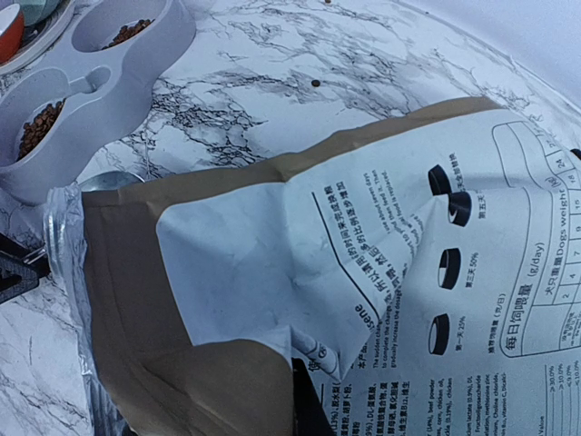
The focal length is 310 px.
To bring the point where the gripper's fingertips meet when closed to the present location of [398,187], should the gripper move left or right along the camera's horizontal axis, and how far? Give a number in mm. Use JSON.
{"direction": "right", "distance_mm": 61}

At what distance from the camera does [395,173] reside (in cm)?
16.1

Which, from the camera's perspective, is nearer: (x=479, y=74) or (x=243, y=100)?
(x=243, y=100)

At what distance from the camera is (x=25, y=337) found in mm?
217

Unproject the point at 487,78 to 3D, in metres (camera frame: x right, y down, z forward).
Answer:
(0.259, -0.173, 0.311)

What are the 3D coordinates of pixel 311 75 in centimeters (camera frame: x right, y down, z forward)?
(3.0, -14.4, 30.1)

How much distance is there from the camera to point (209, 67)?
30.6 centimetres

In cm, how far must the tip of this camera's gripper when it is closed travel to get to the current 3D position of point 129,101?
27.6

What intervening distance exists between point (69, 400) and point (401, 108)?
1.392 feet

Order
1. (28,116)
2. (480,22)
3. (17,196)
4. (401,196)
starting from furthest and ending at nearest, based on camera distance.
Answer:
(480,22), (28,116), (17,196), (401,196)

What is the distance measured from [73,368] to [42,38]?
447 mm

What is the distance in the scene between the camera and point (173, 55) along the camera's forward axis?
0.997 ft

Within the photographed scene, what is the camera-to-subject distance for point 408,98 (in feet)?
0.965

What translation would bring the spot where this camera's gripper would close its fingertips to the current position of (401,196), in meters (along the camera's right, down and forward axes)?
(0.062, -0.062, 0.066)

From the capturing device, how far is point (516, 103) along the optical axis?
0.988ft

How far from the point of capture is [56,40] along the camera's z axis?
33.8 centimetres

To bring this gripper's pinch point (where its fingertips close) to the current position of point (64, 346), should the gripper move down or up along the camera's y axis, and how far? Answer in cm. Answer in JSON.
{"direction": "down", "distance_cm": 6.6}

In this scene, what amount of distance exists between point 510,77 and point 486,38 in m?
0.077

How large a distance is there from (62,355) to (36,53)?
0.411 metres

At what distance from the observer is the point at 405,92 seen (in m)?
0.297

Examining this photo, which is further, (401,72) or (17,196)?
(401,72)

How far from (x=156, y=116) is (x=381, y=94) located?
0.752 feet

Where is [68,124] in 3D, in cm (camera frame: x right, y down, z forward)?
(-19.8, -8.4, 23.5)

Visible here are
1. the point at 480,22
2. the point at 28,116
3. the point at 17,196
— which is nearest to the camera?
the point at 17,196

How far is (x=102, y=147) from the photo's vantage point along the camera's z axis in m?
0.276

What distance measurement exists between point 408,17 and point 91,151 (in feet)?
1.372
